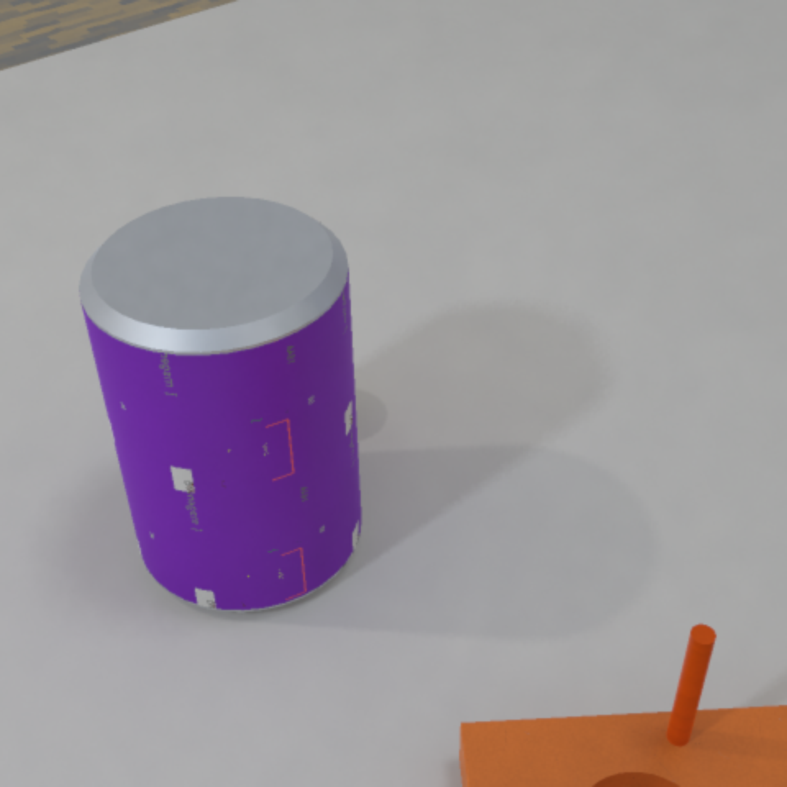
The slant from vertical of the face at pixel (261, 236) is 90 degrees.
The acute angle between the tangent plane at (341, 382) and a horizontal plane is 90 degrees.
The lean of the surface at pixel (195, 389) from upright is 0 degrees.
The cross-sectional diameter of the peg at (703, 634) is 6 millimeters.
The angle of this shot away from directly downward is 50 degrees.
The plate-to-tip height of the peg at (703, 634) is 43 millimeters.
